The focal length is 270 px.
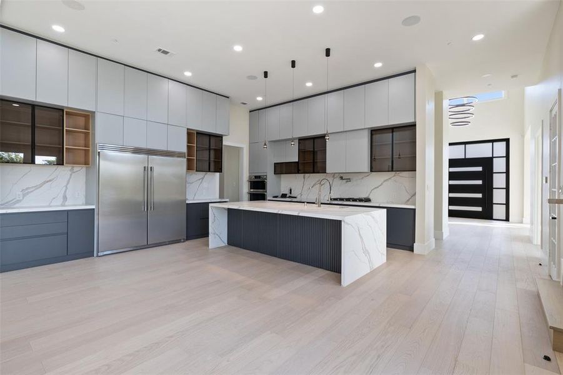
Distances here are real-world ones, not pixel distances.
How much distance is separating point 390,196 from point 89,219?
5545mm

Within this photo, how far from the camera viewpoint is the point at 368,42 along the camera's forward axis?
3.96 m

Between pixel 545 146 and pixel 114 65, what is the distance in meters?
7.06

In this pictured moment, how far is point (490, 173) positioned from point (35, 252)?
39.5 feet

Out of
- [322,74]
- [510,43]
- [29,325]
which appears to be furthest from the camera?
[322,74]

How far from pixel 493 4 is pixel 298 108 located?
399 centimetres

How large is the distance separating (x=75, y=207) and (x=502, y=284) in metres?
5.98

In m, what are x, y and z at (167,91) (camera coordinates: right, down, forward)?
(-2.23, -1.87, 5.33)

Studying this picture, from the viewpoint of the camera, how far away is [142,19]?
11.4 ft

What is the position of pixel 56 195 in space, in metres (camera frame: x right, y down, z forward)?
(-3.66, 0.14, 4.44)

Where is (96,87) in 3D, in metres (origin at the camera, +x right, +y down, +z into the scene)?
(-2.99, -1.62, 4.42)

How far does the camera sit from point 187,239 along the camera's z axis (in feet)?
18.7

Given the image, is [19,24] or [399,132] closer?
[19,24]

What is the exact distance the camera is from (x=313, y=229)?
3.92 m

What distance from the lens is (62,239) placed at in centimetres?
411

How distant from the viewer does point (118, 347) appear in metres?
2.00

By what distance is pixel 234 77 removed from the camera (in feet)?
17.4

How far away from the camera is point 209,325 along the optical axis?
2.30 metres

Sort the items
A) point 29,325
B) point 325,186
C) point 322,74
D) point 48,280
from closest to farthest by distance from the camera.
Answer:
point 29,325
point 48,280
point 322,74
point 325,186

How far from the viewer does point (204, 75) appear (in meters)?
5.27

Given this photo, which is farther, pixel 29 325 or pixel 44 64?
pixel 44 64

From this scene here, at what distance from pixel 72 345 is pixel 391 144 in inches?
214
